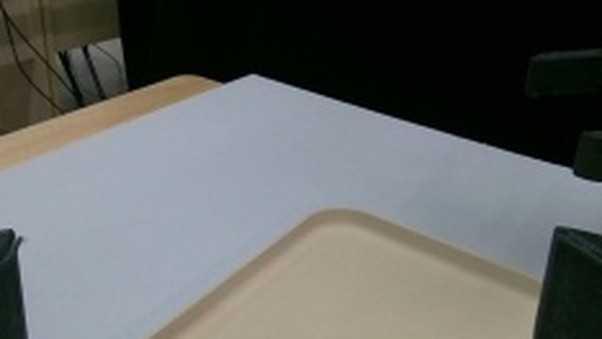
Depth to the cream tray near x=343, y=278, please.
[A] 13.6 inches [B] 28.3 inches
[A] 13.6 inches
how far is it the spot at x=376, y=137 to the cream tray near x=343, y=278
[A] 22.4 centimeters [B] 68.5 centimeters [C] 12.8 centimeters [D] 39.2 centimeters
[A] 22.4 centimeters
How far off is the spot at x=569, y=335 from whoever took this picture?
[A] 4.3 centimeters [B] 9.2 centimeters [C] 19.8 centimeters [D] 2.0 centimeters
[B] 9.2 centimeters
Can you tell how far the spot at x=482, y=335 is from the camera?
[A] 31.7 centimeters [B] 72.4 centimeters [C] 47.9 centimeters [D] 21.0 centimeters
[A] 31.7 centimeters
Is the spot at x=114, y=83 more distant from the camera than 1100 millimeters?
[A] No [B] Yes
[B] Yes
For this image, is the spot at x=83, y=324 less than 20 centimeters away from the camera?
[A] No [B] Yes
[A] No
